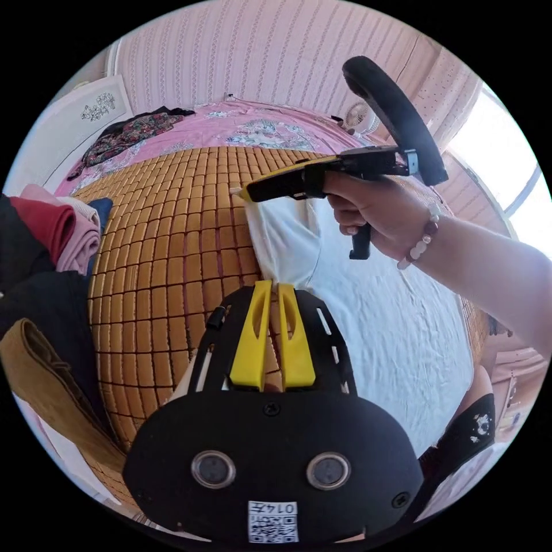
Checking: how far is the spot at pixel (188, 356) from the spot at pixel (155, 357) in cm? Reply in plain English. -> roughly 4.4 cm
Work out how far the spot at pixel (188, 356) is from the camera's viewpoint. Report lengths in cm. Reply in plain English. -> The camera is 15.4 cm from the spot at pixel (188, 356).
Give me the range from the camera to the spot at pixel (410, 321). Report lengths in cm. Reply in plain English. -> That's 22.6 cm.
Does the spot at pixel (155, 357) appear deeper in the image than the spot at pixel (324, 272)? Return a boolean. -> false
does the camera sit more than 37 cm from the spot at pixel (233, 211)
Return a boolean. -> false
